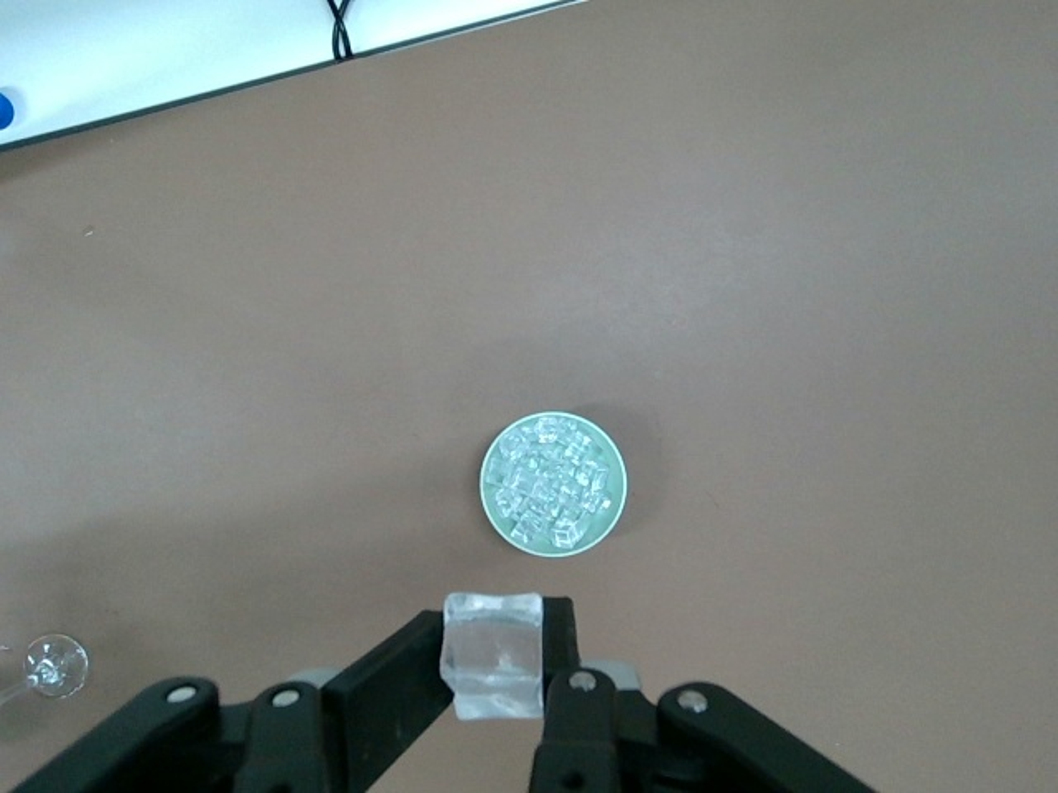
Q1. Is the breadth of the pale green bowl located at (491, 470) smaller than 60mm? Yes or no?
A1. No

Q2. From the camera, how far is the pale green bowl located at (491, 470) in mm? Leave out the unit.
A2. 594

